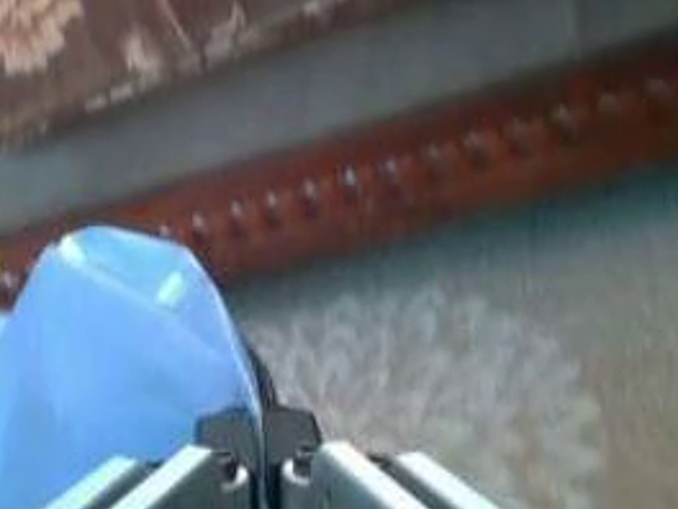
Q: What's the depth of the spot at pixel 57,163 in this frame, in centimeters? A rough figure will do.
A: 84 centimeters.
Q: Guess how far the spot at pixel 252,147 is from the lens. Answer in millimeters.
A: 829 millimeters.
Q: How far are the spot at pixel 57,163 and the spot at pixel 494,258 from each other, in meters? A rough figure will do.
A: 0.46 meters.
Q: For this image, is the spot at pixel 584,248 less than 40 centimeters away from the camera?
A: No.
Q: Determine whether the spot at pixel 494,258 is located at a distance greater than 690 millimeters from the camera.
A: Yes.
